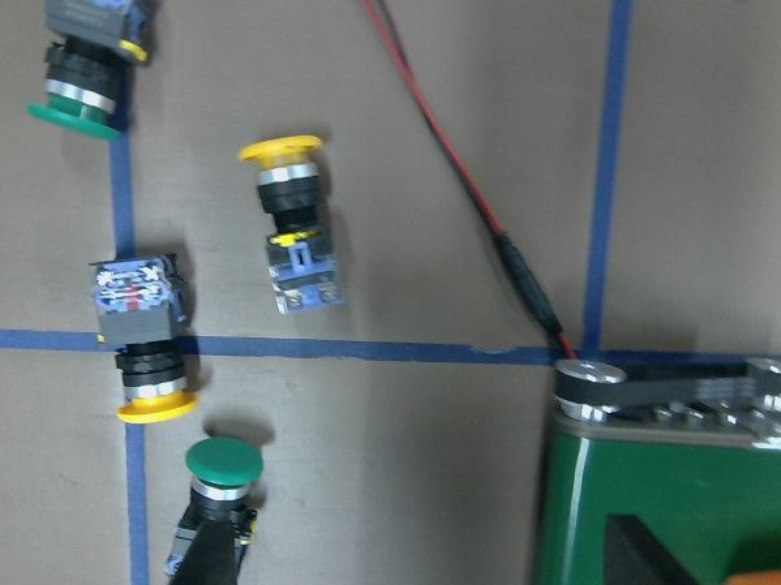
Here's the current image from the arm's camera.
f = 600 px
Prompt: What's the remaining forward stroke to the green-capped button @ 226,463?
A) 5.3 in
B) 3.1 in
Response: A

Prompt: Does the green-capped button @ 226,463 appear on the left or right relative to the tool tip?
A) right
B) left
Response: B

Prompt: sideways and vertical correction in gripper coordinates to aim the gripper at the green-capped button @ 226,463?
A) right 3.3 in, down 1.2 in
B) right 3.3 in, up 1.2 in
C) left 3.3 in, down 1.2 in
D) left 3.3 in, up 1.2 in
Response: C

